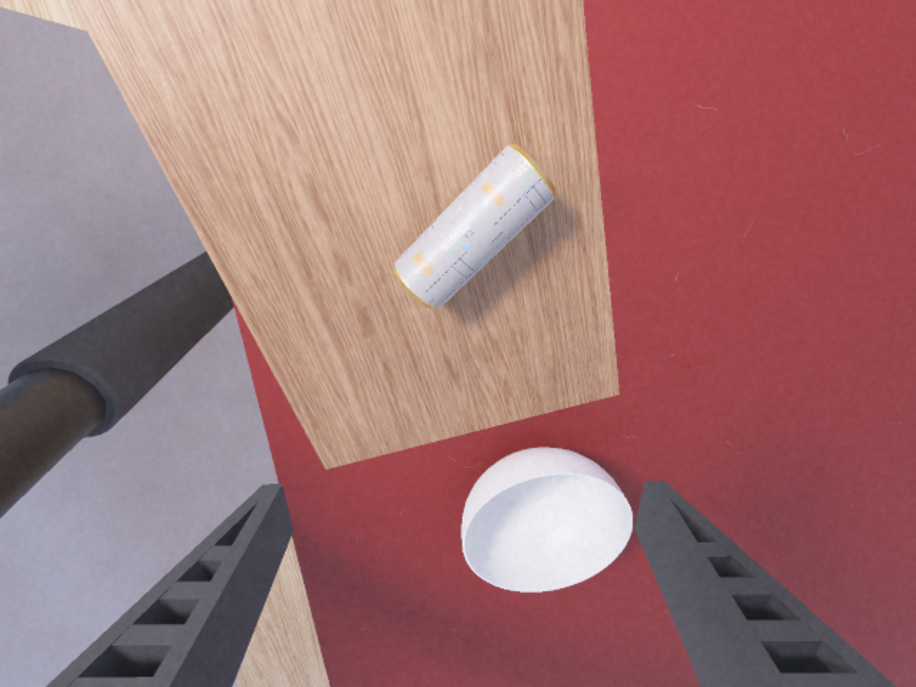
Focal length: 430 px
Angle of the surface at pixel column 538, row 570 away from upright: 10°
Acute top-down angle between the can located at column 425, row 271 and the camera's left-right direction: 44°
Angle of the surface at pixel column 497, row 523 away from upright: 47°
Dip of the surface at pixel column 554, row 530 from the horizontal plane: 48°
